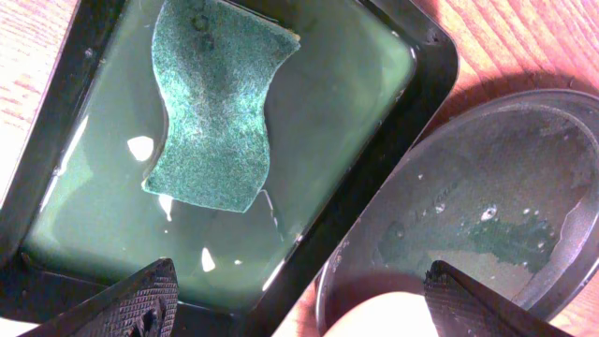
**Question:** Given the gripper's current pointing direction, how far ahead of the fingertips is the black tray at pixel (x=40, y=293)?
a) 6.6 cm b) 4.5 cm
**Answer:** a

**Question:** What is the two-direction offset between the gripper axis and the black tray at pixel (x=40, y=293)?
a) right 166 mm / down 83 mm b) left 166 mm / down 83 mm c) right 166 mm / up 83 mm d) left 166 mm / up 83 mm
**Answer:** b

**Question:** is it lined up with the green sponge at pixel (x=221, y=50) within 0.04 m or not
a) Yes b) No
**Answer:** b

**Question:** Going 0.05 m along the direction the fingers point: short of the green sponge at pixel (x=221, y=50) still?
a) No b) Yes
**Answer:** b

